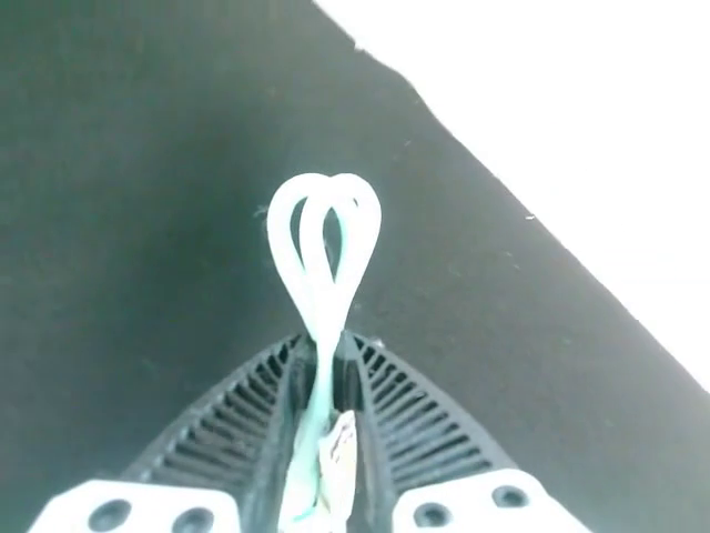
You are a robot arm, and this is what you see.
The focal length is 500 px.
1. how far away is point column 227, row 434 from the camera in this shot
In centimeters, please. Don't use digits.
nine centimetres
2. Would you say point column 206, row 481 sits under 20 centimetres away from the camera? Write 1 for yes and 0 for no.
1
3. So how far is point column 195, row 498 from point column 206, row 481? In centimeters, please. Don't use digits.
one centimetre
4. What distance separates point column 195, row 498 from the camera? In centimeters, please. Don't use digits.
seven centimetres
